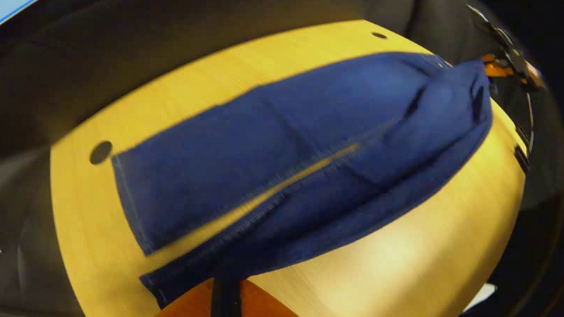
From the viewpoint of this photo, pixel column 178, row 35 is 13 inches away.
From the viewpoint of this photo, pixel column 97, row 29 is 8 inches away.
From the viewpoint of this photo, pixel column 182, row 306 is 3 inches away.
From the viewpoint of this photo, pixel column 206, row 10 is 12 inches away.
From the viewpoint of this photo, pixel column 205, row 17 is 13 inches away.
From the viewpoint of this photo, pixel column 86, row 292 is 7 inches away.
